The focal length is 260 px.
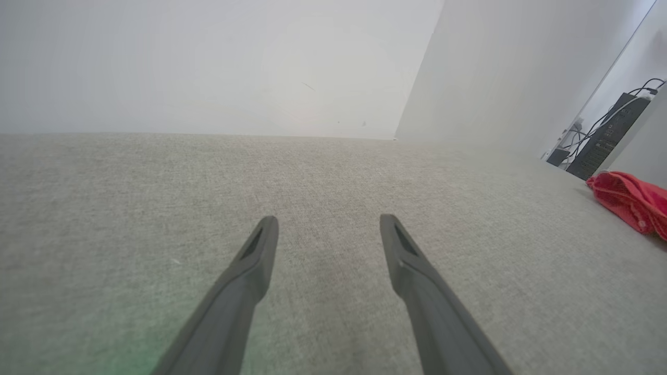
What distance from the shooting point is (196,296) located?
0.10 m

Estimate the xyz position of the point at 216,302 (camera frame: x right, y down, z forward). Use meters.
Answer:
(-0.029, 0.031, 0.062)

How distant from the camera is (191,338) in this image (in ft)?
0.18

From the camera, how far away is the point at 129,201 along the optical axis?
147mm

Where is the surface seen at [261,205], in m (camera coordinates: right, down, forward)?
(-0.047, 0.019, 0.168)

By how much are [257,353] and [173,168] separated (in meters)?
0.15

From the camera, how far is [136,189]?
0.521 ft

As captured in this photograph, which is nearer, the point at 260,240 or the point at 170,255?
the point at 260,240

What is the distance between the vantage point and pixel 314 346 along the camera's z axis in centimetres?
9.7

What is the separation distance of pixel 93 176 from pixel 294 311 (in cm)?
16.3

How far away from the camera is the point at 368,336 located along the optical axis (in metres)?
0.10

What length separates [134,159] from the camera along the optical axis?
192 millimetres

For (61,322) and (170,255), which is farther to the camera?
(170,255)

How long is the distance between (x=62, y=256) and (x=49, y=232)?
22 millimetres

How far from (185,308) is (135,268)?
0.03 meters

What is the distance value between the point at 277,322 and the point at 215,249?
5.0 centimetres

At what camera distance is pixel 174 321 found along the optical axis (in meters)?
0.09

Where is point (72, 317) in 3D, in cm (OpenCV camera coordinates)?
(-9.6, 5.2, 8.7)

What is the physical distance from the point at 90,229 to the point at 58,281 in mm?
33

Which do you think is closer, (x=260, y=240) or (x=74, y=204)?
(x=260, y=240)

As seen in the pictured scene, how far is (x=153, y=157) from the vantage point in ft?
0.66
